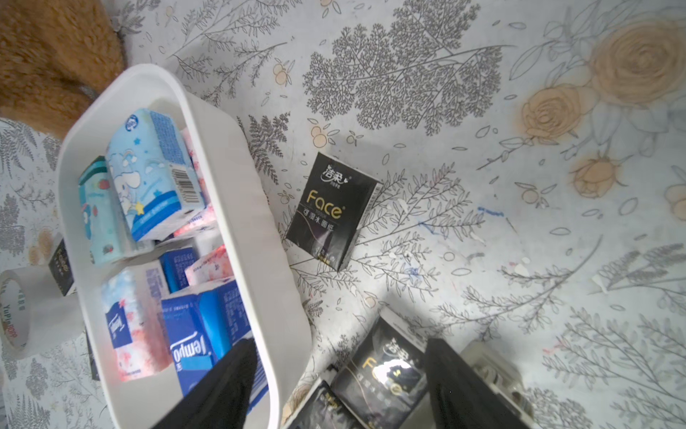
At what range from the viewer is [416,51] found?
0.16 metres

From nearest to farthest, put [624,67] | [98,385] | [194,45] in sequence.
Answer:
1. [624,67]
2. [194,45]
3. [98,385]

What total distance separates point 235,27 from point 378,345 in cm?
25.8

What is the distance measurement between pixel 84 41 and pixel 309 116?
0.757ft

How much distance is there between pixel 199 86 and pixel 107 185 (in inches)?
4.30

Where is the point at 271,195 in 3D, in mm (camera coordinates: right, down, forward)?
(-60, -15, 202)

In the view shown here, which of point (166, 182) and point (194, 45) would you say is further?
point (194, 45)

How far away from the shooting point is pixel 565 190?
0.14 m

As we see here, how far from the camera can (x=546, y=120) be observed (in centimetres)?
13.7

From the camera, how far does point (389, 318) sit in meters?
0.16

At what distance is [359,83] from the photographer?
172 mm

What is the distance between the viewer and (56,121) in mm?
224

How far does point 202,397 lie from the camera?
0.07 meters

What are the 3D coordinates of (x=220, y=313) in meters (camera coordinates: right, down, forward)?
(-0.073, 0.055, 0.143)

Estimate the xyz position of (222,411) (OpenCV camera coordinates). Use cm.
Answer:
(-3.5, 5.4, 7.1)

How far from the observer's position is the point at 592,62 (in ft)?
0.42

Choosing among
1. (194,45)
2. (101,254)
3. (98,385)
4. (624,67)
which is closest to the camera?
(624,67)

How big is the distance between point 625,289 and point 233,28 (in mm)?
315

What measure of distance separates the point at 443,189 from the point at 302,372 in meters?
0.15

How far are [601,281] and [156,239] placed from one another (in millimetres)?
303

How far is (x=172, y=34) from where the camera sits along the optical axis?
0.23 meters

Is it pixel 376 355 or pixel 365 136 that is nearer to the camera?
pixel 376 355
